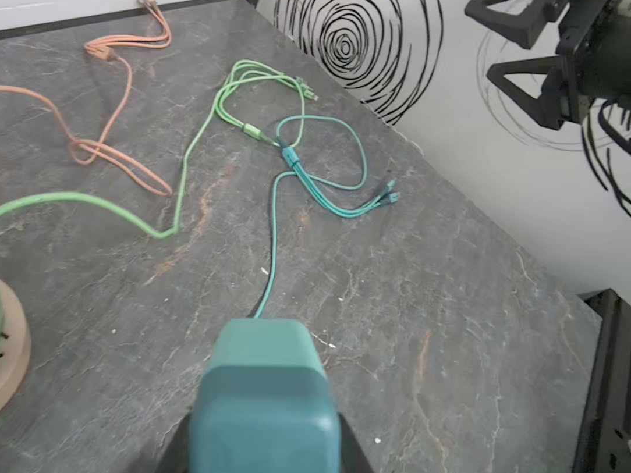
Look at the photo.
the surface at <622, 21> depth estimate ... 12.3 in
the plug located at <262, 397> depth value ... 2.8 in
depth at the surface at <120, 463> ... 10.0 in
the surface at <463, 422> depth from viewpoint ... 15.4 in
